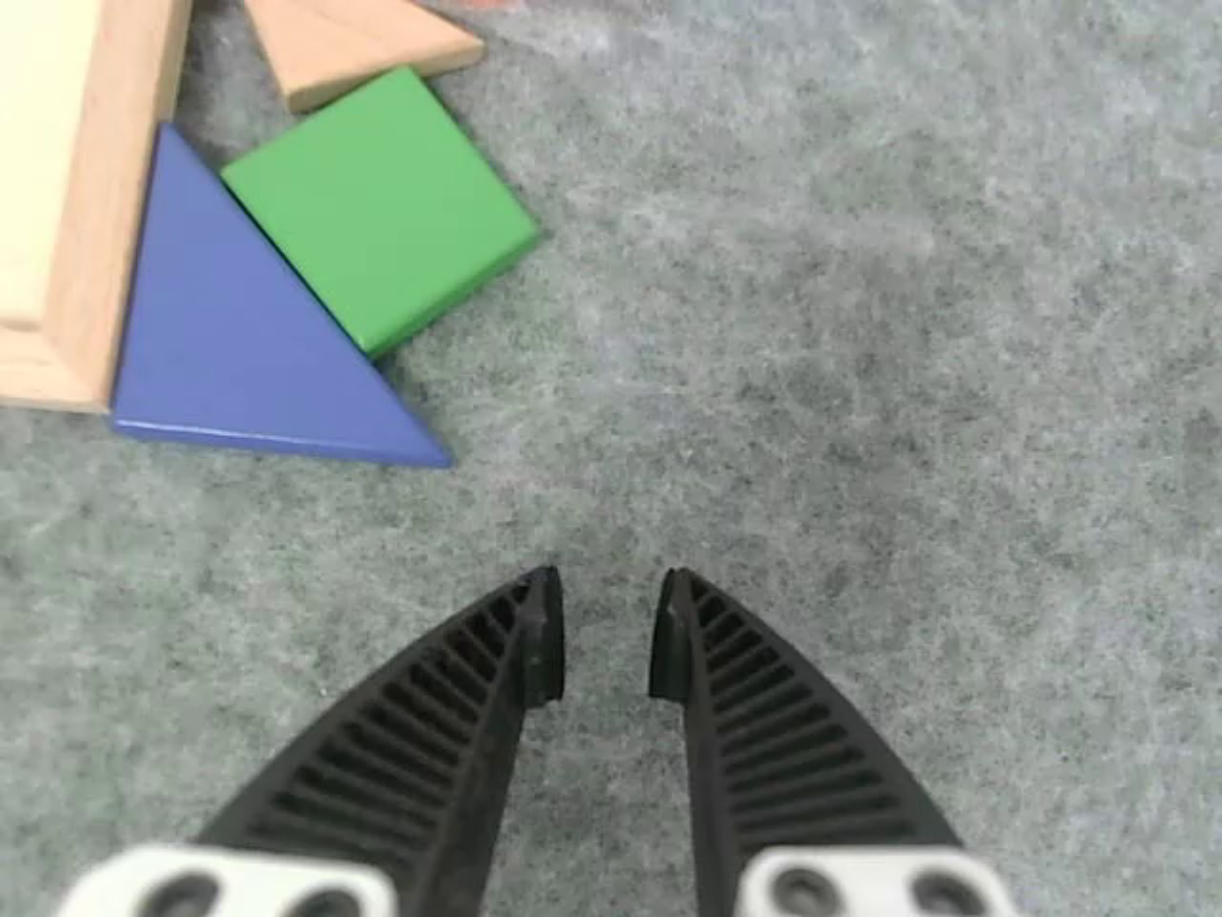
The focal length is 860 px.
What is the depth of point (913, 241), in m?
0.169
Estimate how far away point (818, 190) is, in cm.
16.6
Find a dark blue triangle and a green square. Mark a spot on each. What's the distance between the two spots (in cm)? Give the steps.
Dark blue triangle: at (230, 335), depth ~ 12.8 cm
Green square: at (377, 199), depth ~ 13.7 cm
Offset across the image ~ 3.0 cm
Depth offset = 13.7 - 12.8 = 0.9 cm
Total distance = sqrt(offset across the image**2 + depth offset**2) = sqrt(3.0**2 + 0.9**2) = 3.1 cm
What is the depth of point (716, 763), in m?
0.090
